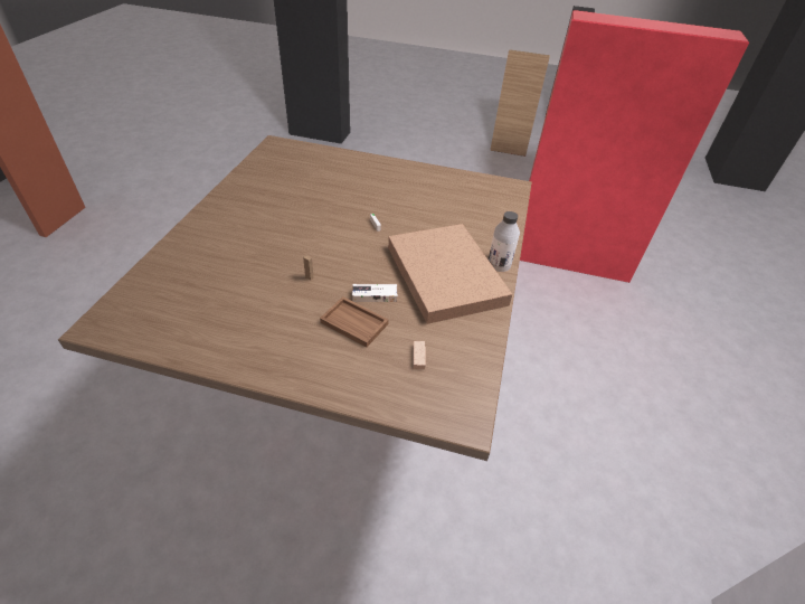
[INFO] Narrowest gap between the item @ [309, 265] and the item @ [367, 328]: 9.6cm
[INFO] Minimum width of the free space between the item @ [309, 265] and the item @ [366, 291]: 9.4cm
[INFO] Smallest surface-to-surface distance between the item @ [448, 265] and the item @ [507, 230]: 1.6cm
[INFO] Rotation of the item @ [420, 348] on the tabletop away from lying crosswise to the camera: 89 deg
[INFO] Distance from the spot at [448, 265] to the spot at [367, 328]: 23.9cm
